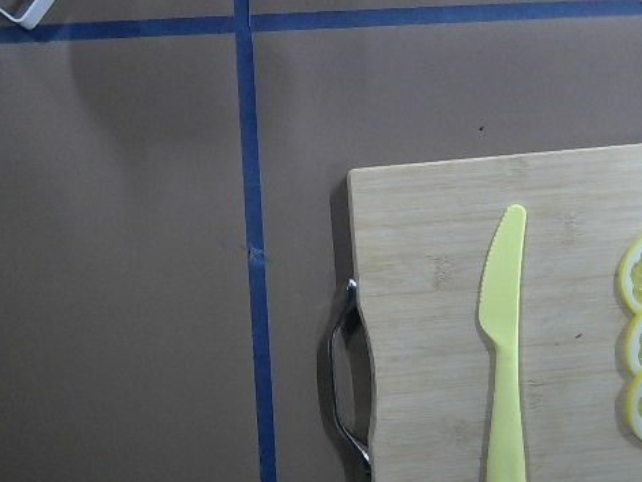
Depth of the point at [593, 66] from the viewer?
approx. 37.0 centimetres
the depth at the point at [245, 198]?
approx. 37.0 centimetres
How far away from the viewer does the point at [94, 10] sit?
approx. 37.1 centimetres
Depth to the point at [487, 41], please.
approx. 37.0 centimetres
the point at [189, 14] further than 20 centimetres from cam
yes
